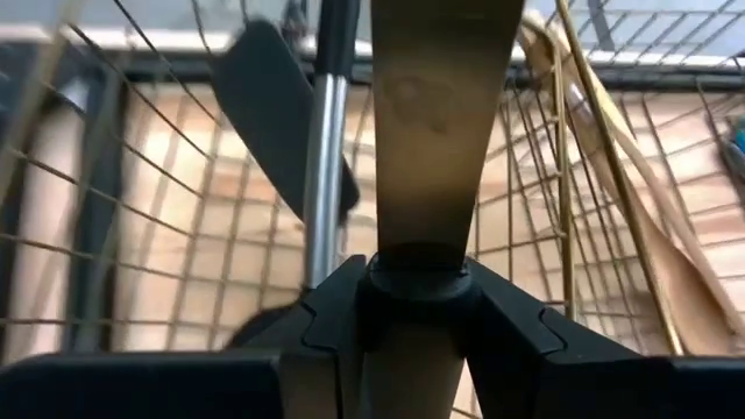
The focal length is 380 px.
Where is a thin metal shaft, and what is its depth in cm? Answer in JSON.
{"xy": [330, 100], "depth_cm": 17.6}
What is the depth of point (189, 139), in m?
0.259
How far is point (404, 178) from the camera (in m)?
0.073
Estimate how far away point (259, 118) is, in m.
0.210
